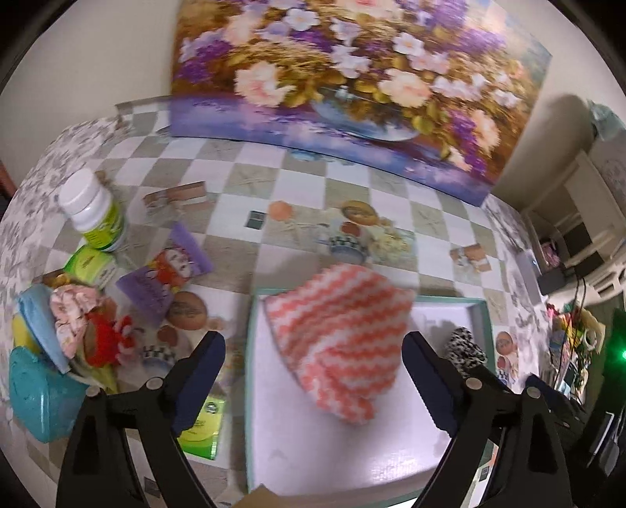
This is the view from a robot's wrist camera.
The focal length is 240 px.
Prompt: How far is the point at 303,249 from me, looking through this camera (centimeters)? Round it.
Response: 27

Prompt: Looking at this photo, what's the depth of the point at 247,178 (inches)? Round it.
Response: 12

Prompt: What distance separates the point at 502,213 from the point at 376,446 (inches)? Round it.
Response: 21

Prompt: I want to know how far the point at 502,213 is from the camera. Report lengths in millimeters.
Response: 410

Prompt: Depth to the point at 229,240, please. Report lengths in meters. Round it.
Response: 0.26

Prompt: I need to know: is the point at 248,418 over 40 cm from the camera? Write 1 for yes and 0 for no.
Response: 0

